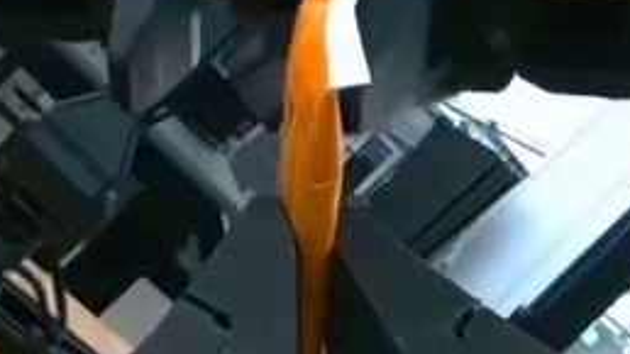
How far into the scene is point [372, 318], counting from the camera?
About 7.8 cm
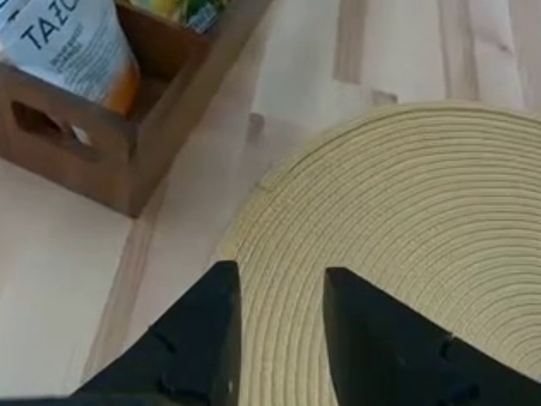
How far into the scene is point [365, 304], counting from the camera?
About 8.8 cm
